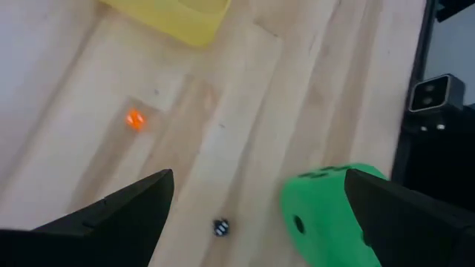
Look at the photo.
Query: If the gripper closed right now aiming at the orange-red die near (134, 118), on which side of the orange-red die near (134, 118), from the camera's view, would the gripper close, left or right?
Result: Right
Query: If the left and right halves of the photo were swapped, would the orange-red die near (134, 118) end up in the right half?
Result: Yes
